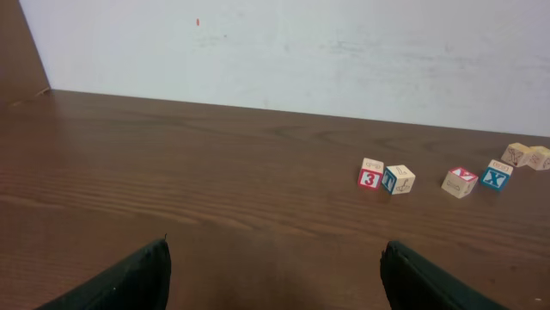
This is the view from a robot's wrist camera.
(1) How far do the arm's fingertips sit from the red-edged block near <369, 180>, in inches? Leave out the unit.
Solution: 12.9
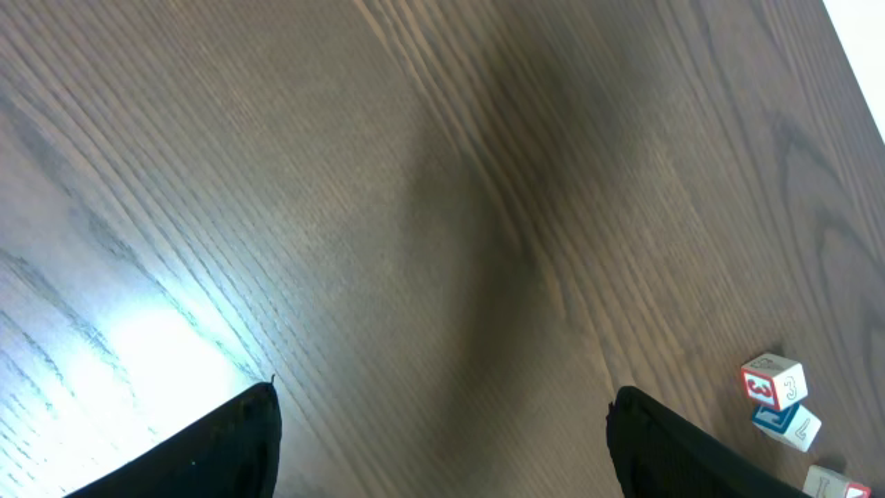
(2) How far do the arm's fingertips sit from the blue-faced cube near <791, 426>, in inches? Leave out the unit.
Solution: 15.5
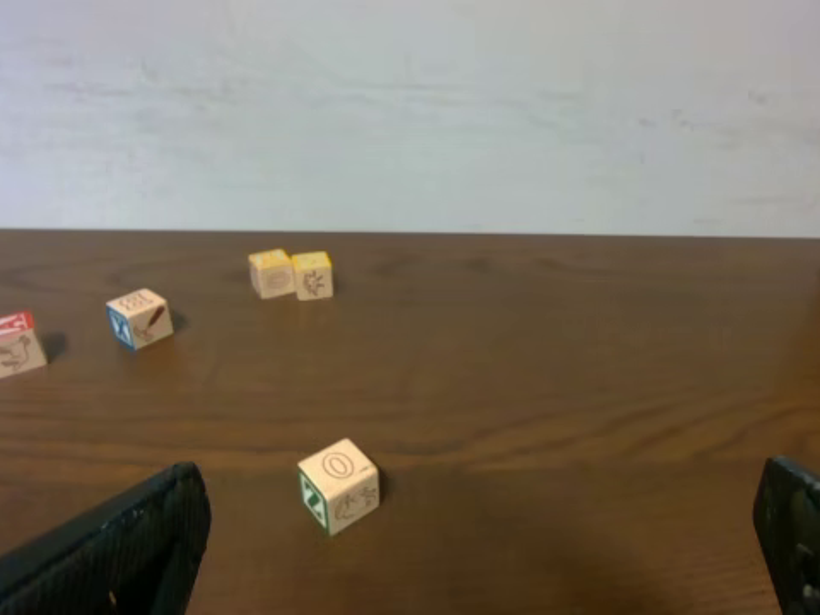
(3) How far do the arm's fingertips sit from the red-edged block near <9, 344>, in inches? Leave out the unit.
Solution: 15.8
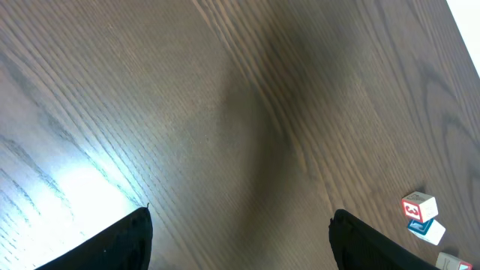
(4) How far do the arm's fingertips sit from the red-faced cube near <418, 203>, in inches? Leave out the unit.
Solution: 14.6
